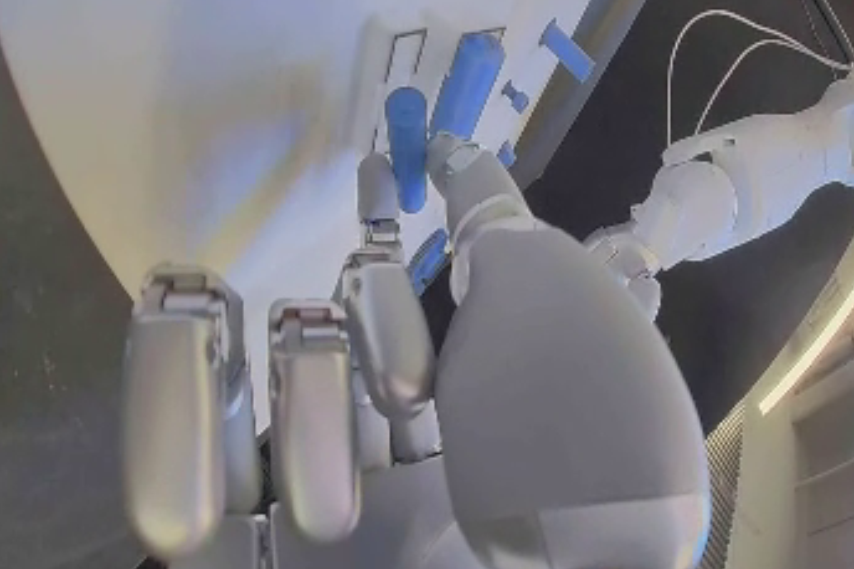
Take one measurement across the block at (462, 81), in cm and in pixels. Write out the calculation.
Actual size ≈ 2.1 cm
Edges: (448, 75), (489, 92)
Apparent size = √((489 − 448)² + (92 − 75)²) = 44 px
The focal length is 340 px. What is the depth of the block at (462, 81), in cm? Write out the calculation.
Distance from the camera = focal length × actual size ÷ apparent size = 340 × 2.1 ÷ 44 = 16.2 cm
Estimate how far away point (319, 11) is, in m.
0.095
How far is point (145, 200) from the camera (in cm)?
8.2
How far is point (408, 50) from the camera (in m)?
0.127
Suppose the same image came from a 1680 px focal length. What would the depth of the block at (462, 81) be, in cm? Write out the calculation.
Distance from the camera = focal length × actual size ÷ apparent size = 1680 × 2.1 ÷ 44 = 80.2 cm
